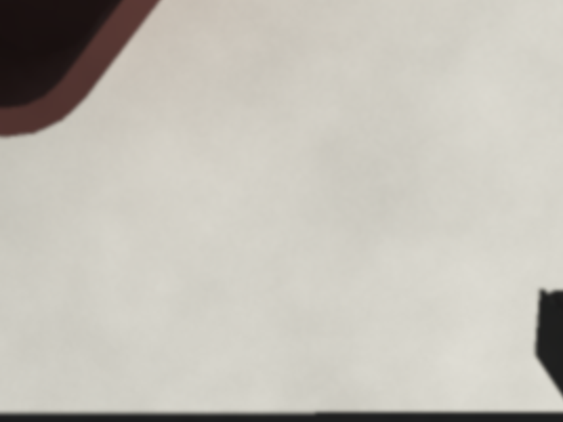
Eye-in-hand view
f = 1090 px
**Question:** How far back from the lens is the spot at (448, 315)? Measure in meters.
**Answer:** 0.267m.

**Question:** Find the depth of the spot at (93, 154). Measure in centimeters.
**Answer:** 24.7cm.

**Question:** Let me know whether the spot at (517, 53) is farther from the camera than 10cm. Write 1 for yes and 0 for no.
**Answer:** 1

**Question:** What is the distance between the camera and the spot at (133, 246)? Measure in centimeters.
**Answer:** 25.5cm.

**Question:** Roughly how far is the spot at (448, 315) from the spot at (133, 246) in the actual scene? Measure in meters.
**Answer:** 0.077m.

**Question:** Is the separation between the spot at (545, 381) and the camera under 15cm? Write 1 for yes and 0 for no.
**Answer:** 0

